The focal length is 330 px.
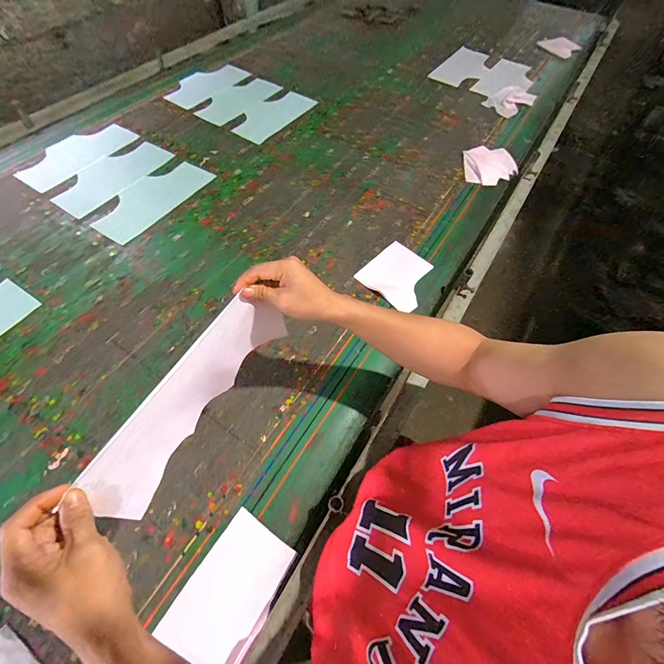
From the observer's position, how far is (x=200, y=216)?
2.695 feet

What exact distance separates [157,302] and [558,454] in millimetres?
717

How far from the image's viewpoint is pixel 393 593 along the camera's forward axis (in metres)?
0.328

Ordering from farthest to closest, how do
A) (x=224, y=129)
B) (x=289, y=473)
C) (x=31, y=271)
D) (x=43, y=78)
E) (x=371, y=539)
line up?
1. (x=43, y=78)
2. (x=224, y=129)
3. (x=31, y=271)
4. (x=289, y=473)
5. (x=371, y=539)

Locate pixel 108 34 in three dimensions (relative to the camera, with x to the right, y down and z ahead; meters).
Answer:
(-0.984, -1.312, 1.478)

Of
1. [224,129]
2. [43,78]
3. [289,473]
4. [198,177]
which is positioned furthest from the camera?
[43,78]

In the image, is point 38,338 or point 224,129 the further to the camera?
point 224,129

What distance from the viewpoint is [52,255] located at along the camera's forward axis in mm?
746

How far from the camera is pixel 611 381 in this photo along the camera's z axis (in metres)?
0.251

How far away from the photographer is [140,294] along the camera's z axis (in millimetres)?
708

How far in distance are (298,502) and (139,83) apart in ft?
4.628

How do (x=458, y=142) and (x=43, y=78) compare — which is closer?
(x=458, y=142)

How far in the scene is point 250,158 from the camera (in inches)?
38.42

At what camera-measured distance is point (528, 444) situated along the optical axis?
0.278 metres

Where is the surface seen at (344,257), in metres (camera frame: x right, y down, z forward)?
(0.028, -0.175, 0.785)

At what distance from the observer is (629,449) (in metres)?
0.214

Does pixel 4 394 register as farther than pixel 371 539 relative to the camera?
Yes

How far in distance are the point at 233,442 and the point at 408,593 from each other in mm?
358

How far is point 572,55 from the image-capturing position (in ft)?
4.664

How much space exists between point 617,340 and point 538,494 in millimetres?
146

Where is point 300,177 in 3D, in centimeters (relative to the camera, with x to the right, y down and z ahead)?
(-8.7, -42.3, 91.9)

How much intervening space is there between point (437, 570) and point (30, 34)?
2050mm

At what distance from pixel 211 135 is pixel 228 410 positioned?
0.871 m
